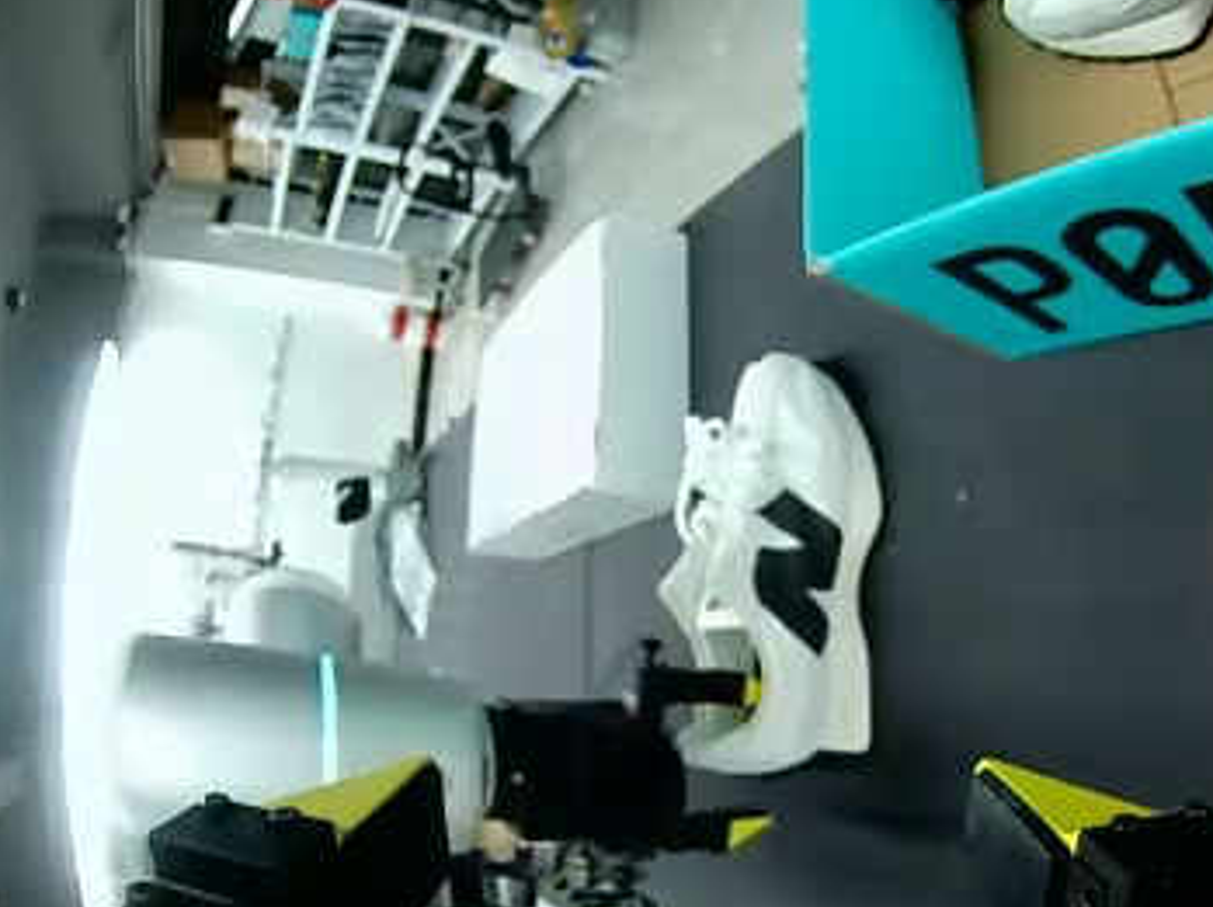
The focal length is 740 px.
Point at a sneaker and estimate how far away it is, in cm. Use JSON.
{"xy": [780, 509], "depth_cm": 46.9}
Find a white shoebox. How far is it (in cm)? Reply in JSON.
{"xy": [585, 370], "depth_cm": 66.2}
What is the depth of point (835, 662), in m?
0.46
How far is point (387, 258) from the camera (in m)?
4.66
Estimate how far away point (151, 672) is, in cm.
24.9
